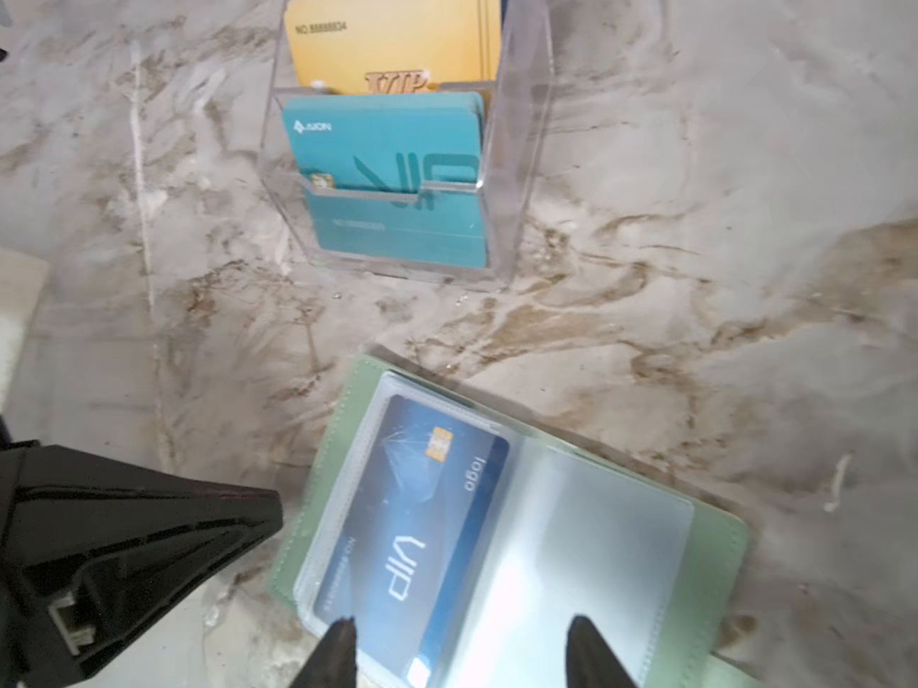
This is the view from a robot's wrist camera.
For my lab report, what is the width of the dark blue credit card at (393, 581)? Roughly is fine.
Answer:
Around 5 centimetres
What is the direct line distance between the dark blue credit card at (393, 581) and the golden card at (412, 36)? Roughly is fine.
Answer:
Around 19 centimetres
